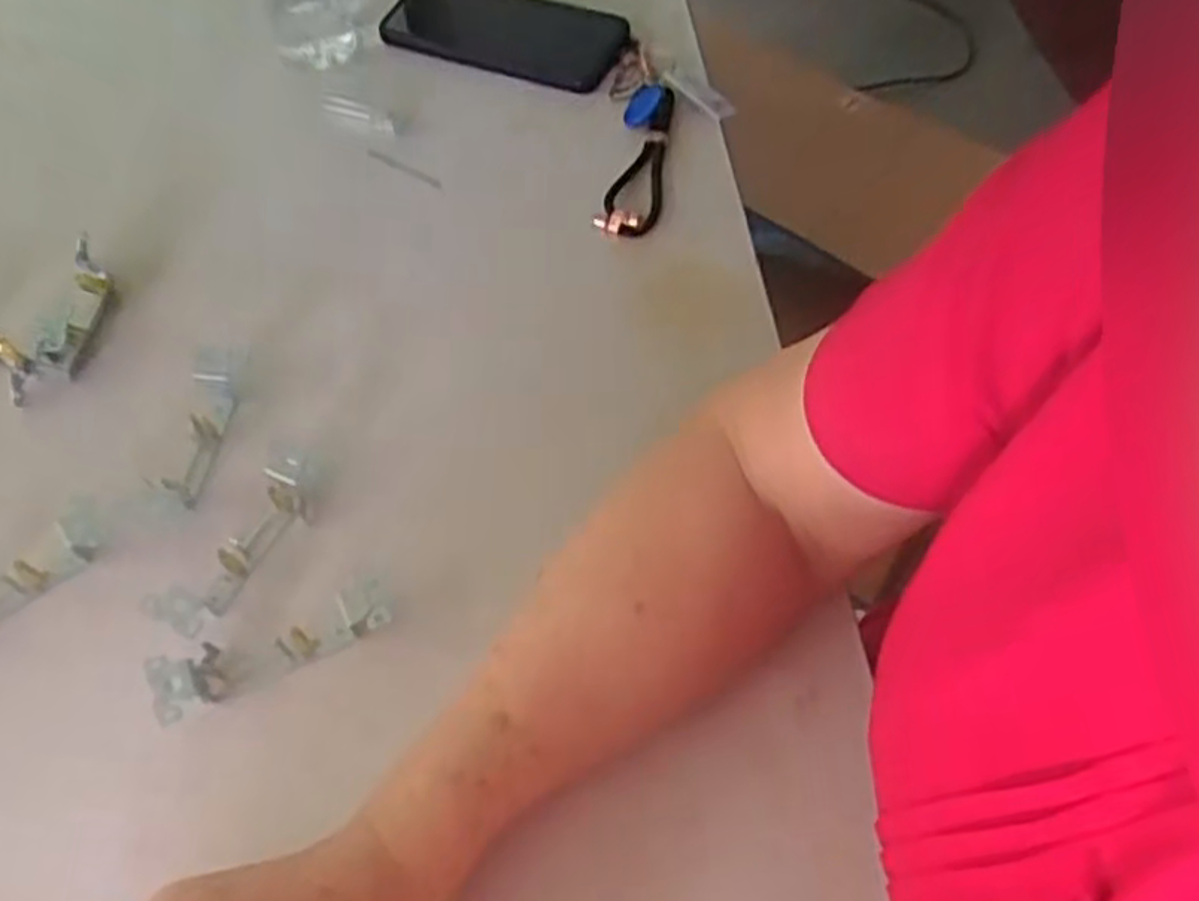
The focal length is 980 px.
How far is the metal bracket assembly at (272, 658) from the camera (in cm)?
43.7
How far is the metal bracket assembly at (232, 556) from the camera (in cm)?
46.6
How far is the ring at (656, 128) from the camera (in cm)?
62.0
